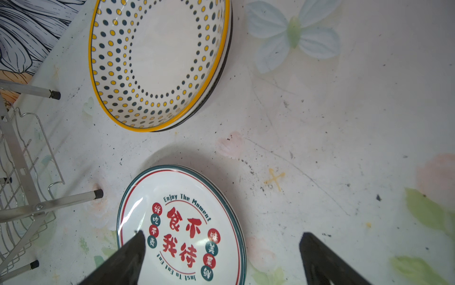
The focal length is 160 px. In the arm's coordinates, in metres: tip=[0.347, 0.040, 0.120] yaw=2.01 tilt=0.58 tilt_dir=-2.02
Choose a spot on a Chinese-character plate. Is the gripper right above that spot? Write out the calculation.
Chinese-character plate: at (174, 205)
Where the gripper would land: (256, 192)
Gap right in the picture ≈ -0.113 m
Gap up in the picture ≈ -0.026 m
Picture right, in the arm's axes = (cos(yaw), sin(yaw)) = (cos(2.01), sin(2.01)) = (-0.425, 0.905)
Picture up, in the arm's axes = (-sin(yaw), cos(yaw)) = (-0.905, -0.425)
Move = gap right × picture right + gap up × picture up = -0.113 × (-0.425, 0.905) + (-0.026) × (-0.905, -0.425) = (0.072, -0.091) m
Target = tip + move = (0.347, 0.040) + (0.072, -0.091) = (0.419, -0.051) m
Distance to move = √(0.072² + (-0.091)²) = 0.116 m
Lined up (within 0.02 m)? 0.116 ≥ 0.02, so no
